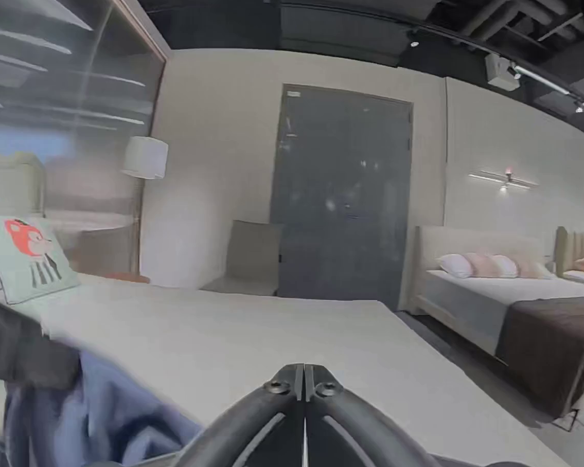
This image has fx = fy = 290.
Tell me the distance between the camera and the point at (124, 239). Use cm. Number only.
254
Pick the nearer of the point at (102, 201) and the point at (230, 49).
point at (102, 201)
Tell me the distance between the camera and the point at (384, 230). Use cm. Number only.
295
